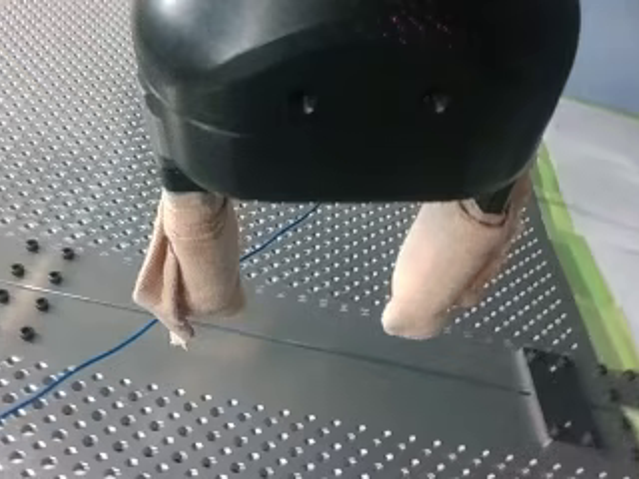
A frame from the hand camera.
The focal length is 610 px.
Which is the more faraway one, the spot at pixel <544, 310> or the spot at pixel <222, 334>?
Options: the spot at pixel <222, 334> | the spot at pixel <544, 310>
the spot at pixel <544, 310>

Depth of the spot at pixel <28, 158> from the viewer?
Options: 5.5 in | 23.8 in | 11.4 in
23.8 in

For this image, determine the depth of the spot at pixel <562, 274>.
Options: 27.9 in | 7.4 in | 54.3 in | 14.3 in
27.9 in

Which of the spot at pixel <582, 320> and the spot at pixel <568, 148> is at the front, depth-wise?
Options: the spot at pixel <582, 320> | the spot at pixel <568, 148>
the spot at pixel <582, 320>

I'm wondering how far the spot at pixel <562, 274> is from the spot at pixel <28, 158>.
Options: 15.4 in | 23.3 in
23.3 in

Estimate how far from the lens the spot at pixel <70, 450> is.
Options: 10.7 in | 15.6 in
15.6 in

